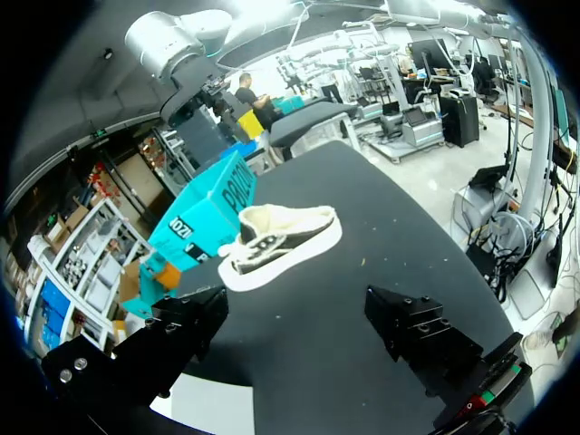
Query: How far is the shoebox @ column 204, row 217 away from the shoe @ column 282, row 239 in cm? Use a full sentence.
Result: The shoebox @ column 204, row 217 and the shoe @ column 282, row 239 sit about 24.3 centimetres from each other.
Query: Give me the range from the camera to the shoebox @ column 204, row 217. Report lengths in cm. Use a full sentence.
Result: The distance from the camera to the shoebox @ column 204, row 217 comes out to 43.4 centimetres.
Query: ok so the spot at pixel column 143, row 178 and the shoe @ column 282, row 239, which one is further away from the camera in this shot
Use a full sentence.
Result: Seen from the camera, of the spot at pixel column 143, row 178 and the shoe @ column 282, row 239 the further one is the spot at pixel column 143, row 178.
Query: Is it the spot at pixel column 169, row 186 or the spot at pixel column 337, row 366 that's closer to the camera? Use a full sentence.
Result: Of the spot at pixel column 169, row 186 and the spot at pixel column 337, row 366, the shallower in depth is the spot at pixel column 337, row 366.
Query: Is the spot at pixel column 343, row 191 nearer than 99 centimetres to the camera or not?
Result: yes
